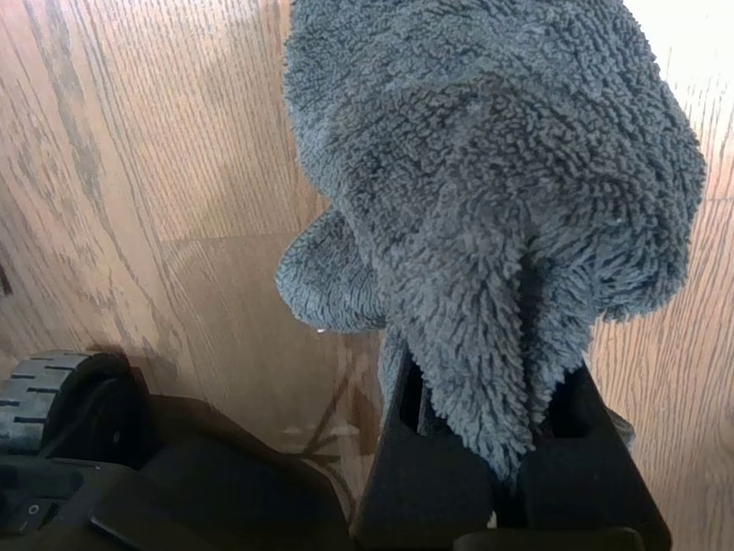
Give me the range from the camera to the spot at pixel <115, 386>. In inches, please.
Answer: 21
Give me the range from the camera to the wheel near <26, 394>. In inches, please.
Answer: 18
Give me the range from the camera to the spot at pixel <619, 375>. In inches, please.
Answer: 20
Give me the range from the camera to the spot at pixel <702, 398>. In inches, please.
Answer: 20
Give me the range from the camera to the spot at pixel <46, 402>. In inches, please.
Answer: 18
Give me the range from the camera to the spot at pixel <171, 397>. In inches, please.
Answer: 23
